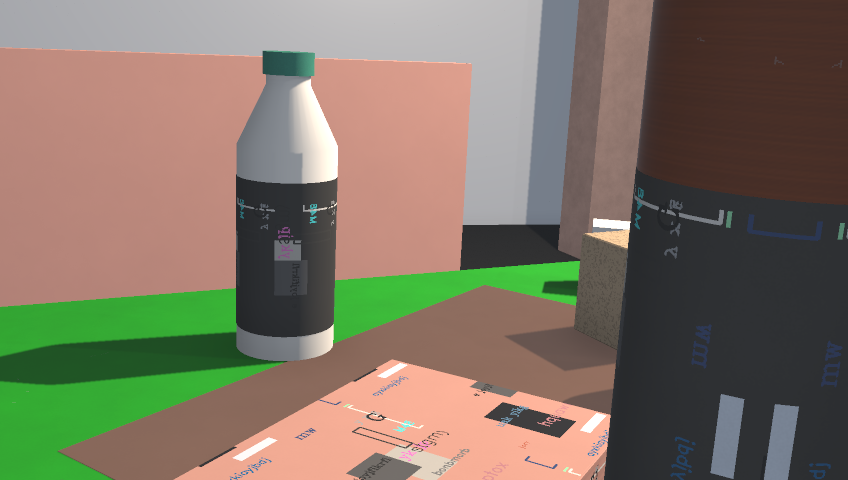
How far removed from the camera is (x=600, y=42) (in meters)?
3.477

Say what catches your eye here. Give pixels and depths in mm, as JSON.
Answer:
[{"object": "bottle", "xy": [286, 217], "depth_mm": 507}]

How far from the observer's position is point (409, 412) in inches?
16.09

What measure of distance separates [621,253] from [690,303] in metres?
0.311

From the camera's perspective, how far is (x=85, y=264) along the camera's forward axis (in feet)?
2.872

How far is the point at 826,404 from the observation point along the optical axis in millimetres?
247

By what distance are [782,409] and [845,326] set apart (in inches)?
1.13

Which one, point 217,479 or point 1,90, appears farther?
point 1,90

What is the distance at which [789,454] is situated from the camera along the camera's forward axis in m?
0.251

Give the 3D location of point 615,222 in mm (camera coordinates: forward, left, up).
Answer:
(717, -155, 14)

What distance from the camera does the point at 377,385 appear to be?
438mm

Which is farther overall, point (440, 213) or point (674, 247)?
point (440, 213)

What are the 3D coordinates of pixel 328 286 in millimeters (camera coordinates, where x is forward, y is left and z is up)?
(535, 58, -28)

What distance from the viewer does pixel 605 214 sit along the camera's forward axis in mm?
3639

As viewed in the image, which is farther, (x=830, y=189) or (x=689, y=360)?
(x=689, y=360)

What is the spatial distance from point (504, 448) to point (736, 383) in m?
0.146

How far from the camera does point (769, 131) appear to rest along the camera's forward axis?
235 mm

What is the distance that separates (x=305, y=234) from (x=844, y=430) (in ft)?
1.076
